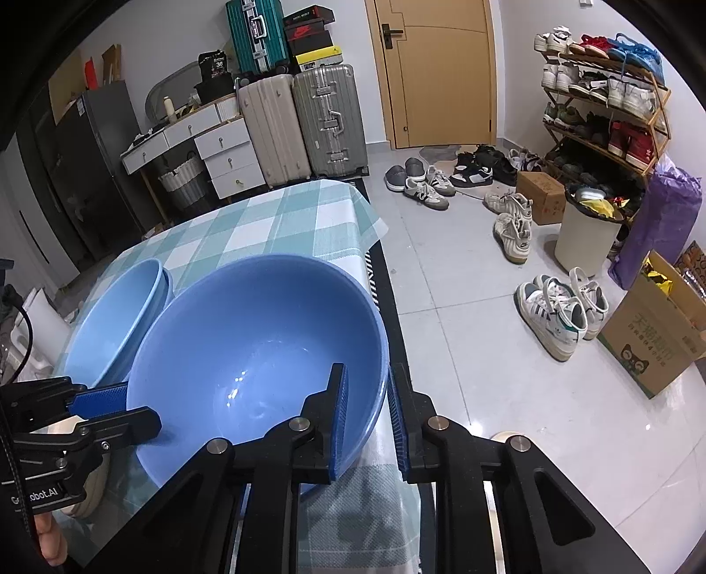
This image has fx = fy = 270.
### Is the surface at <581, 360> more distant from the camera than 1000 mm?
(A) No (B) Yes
A

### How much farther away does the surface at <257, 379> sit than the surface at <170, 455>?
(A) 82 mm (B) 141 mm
A

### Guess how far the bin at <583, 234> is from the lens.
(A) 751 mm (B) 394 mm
A

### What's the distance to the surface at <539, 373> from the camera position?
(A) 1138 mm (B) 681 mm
B

